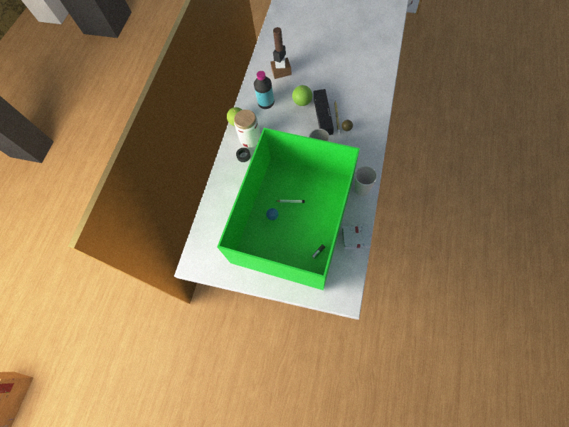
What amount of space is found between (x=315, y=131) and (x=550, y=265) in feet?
5.067

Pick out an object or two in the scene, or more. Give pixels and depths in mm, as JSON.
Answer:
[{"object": "cup", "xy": [364, 178], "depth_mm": 1163}, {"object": "bottle", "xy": [264, 90], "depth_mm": 1257}, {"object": "box", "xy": [323, 111], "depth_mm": 1274}, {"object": "jar", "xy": [247, 128], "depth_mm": 1183}]

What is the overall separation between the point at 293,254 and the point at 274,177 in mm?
281

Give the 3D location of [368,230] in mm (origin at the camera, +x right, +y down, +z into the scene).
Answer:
(259, 51, 1104)

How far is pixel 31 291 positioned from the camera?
2035 mm

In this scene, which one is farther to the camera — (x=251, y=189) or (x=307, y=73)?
(x=307, y=73)

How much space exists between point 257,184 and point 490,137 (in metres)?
1.722

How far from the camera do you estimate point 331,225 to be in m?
1.145

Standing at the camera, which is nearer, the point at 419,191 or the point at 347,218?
the point at 347,218

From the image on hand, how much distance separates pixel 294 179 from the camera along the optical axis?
1.219 meters

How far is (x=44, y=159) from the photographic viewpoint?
2.384 meters

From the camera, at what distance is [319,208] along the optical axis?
3.842 feet

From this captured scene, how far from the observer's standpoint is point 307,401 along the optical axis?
171.4 cm

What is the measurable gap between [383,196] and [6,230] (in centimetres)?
229.3

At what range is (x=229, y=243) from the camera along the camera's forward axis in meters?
1.050

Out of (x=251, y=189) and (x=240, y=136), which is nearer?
(x=251, y=189)

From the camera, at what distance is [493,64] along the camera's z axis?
2.399 metres

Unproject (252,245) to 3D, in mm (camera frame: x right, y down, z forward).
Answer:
(-101, 101, 1140)
